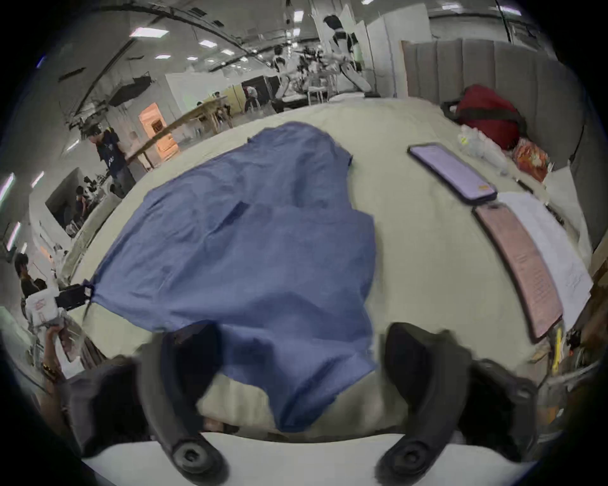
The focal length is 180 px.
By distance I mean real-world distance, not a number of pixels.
The estimated distance from point column 419, row 322 to point column 431, row 139 is 367 mm.
By my estimate, point column 350, row 392 is 84 mm from the camera.
Seen from the camera, of point column 392, row 141 and point column 419, row 322 the further one is point column 392, row 141.
